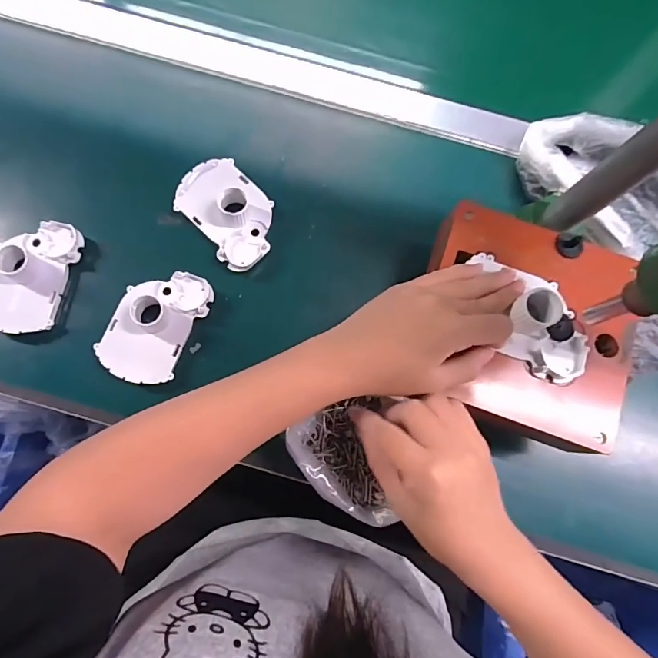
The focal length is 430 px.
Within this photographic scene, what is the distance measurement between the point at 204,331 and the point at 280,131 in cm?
20.8

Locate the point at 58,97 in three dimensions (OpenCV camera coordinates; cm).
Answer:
(-26.0, -22.2, 40.1)

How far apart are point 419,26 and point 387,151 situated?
0.368 metres

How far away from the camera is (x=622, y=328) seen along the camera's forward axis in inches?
13.27

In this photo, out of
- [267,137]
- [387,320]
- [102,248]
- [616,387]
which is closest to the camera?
[387,320]

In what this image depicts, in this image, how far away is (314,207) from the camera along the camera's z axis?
410 mm

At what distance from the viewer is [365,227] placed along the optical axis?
0.411m

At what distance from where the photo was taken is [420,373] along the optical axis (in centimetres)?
28.3

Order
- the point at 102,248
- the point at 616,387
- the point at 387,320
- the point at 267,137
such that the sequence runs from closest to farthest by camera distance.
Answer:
the point at 387,320, the point at 616,387, the point at 102,248, the point at 267,137

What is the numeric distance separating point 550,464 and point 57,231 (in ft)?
1.563

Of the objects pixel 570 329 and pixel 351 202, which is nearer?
pixel 570 329

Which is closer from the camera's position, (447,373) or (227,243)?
(447,373)

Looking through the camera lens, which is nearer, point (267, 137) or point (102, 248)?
point (102, 248)

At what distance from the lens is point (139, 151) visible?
1.304 feet

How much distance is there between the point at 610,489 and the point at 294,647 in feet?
0.981

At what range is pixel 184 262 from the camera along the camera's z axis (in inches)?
14.81

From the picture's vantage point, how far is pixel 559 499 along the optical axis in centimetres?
38.8

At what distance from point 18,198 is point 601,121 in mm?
529

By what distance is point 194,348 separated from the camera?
0.367 meters

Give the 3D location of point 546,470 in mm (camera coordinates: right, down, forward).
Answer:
(188, 124, 394)

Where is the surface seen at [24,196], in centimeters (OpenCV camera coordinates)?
(-28.1, -12.2, 37.8)

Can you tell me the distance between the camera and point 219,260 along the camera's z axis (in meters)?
0.378

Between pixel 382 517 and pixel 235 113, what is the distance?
0.381 m
